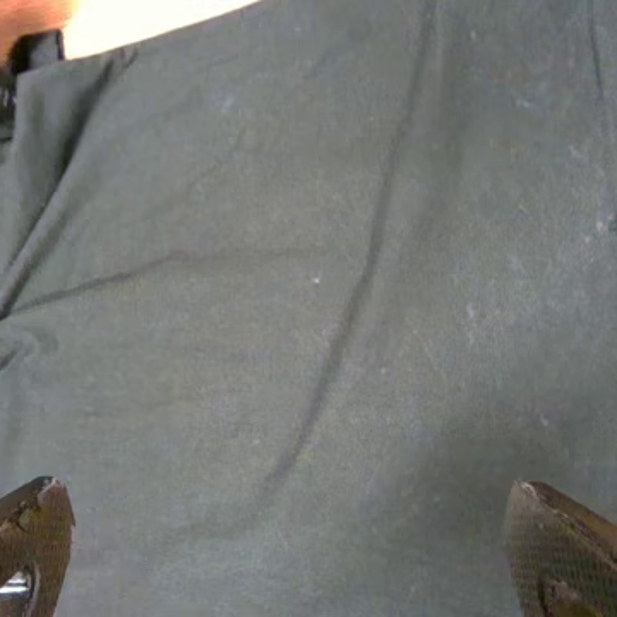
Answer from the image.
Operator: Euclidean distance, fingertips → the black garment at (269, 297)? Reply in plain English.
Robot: The fingertips are 211 millimeters from the black garment at (269, 297).
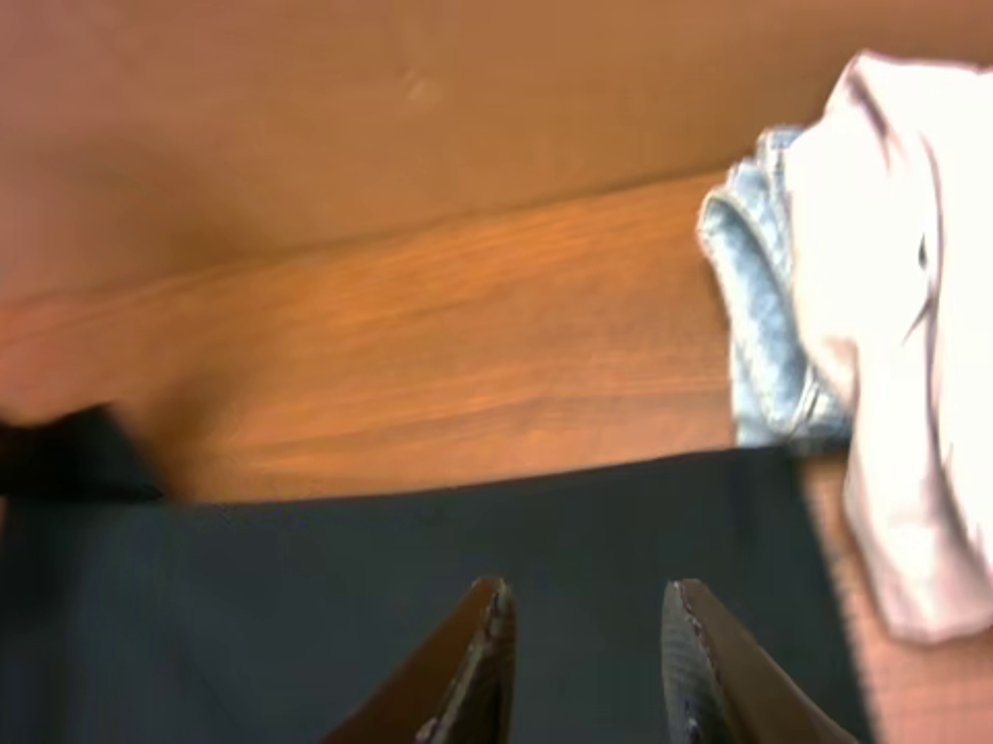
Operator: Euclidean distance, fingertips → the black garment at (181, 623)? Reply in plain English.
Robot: The fingertips are 368 millimeters from the black garment at (181, 623).
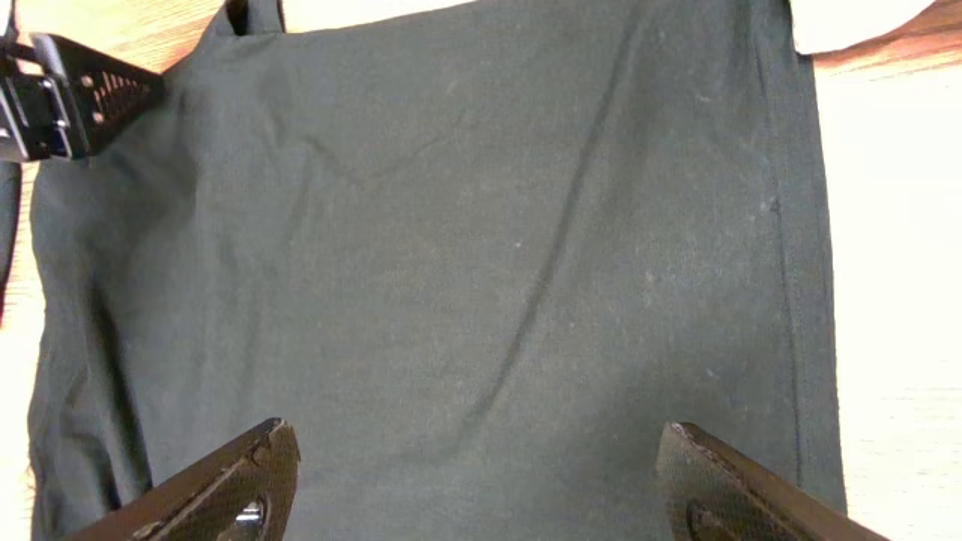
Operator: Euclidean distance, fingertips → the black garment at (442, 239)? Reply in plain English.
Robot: The fingertips are 231 millimeters from the black garment at (442, 239).
